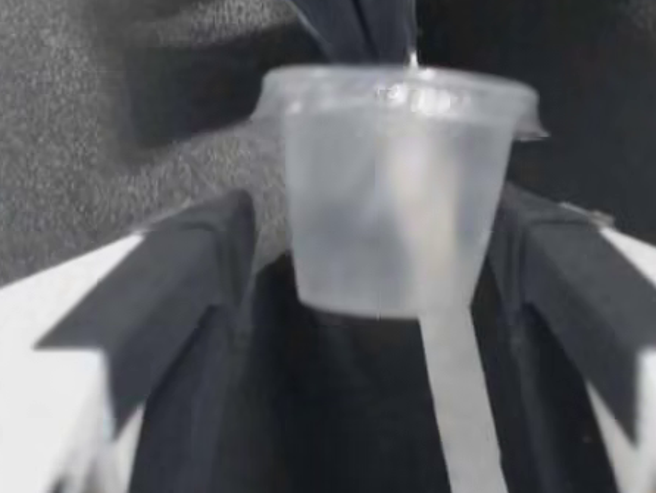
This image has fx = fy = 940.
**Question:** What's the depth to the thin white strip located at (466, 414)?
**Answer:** About 14.6 centimetres.

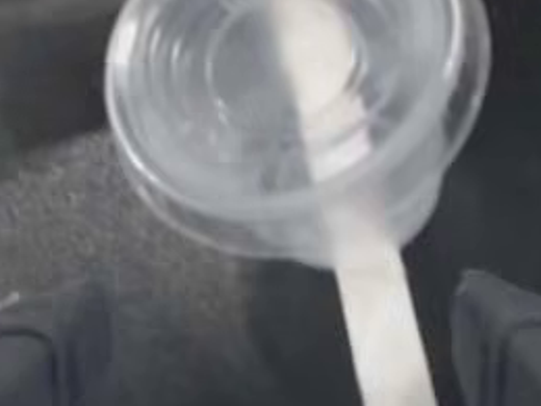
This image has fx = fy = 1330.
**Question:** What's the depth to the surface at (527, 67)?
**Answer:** About 18.2 centimetres.

